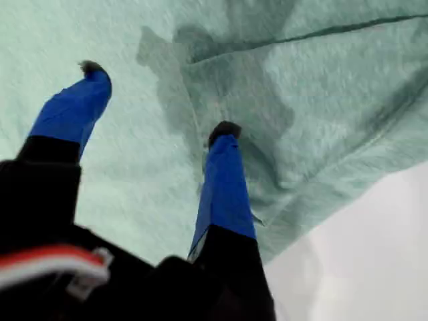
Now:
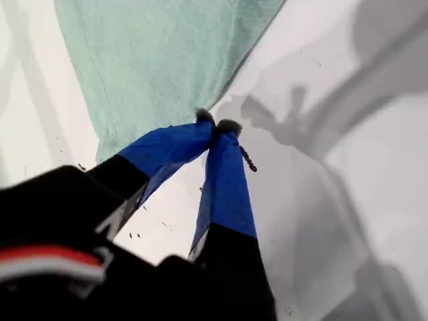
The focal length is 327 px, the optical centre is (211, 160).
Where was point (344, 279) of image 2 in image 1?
out of view
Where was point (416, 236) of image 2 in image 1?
out of view
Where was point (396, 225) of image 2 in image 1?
out of view
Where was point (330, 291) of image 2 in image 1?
out of view
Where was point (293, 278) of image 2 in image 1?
out of view
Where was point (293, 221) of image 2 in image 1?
out of view
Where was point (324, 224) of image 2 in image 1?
out of view
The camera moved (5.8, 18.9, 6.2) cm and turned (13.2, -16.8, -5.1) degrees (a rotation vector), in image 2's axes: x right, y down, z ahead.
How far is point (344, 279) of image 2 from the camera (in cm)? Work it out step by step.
Same point in image 1: out of view, so can't triangulate
Estimated depth ≈ 16.4 cm
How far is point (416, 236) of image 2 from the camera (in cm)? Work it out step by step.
Same point in image 1: out of view, so can't triangulate
Estimated depth ≈ 14.0 cm
